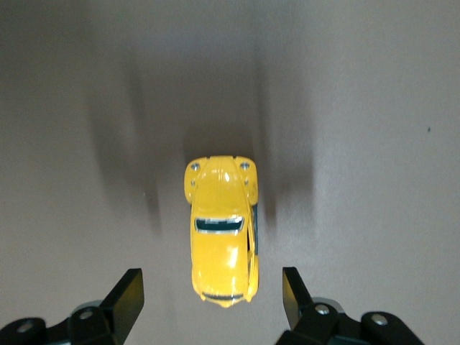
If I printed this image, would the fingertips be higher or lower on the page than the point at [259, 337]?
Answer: higher
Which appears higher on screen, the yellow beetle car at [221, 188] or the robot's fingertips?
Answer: the yellow beetle car at [221, 188]
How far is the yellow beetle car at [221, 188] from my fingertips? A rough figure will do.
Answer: 5 centimetres
